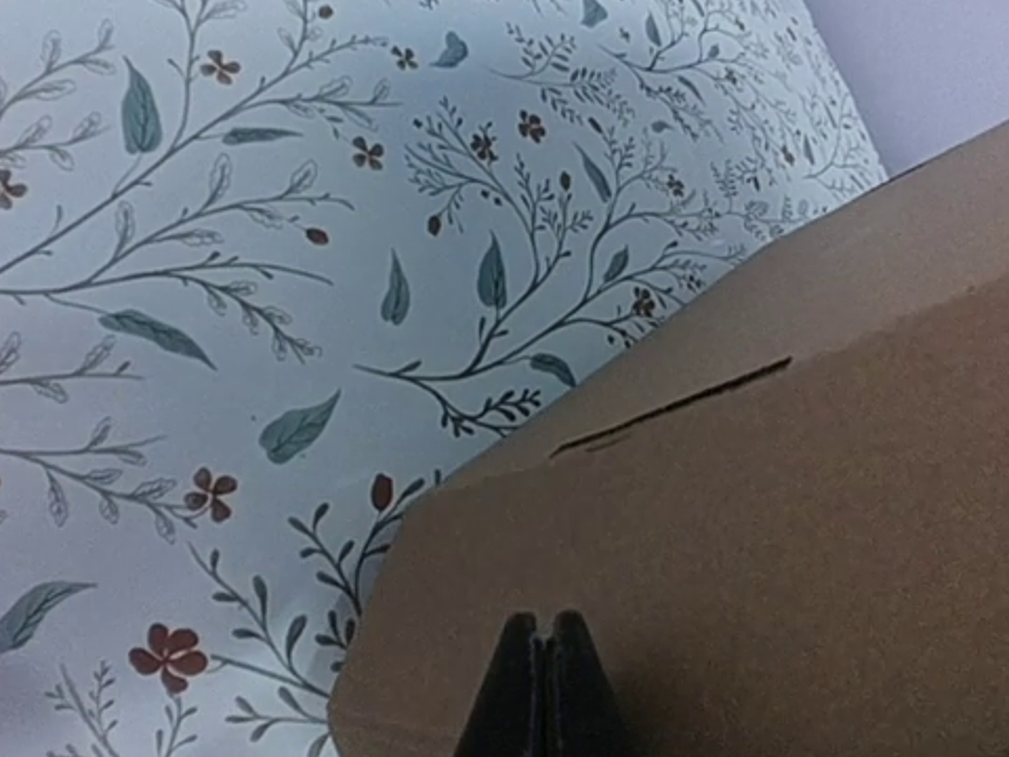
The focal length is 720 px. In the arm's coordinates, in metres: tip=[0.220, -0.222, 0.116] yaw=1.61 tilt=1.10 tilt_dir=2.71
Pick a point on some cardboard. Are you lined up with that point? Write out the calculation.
Cardboard: pixel (919, 638)
Where the gripper would land if it went straight down: (258, 619)
Gap right in the picture ≈ 0.010 m
Gap up in the picture ≈ -0.001 m
Picture right, in the arm's axes = (cos(yaw), sin(yaw)) = (cos(1.61), sin(1.61)) = (-0.039, 0.999)
Picture up, in the arm's axes = (-sin(yaw), cos(yaw)) = (-0.999, -0.039)
Move = gap right × picture right + gap up × picture up = 0.010 × (-0.039, 0.999) + (-0.001) × (-0.999, -0.039) = (0.001, 0.010) m
Target = tip + move = (0.220, -0.222) + (0.001, 0.010) = (0.221, -0.212) m
Length of the move = √(0.001² + 0.010²) = 0.010 m
Lined up (within 0.02 m)? 0.010 < 0.02, so yes
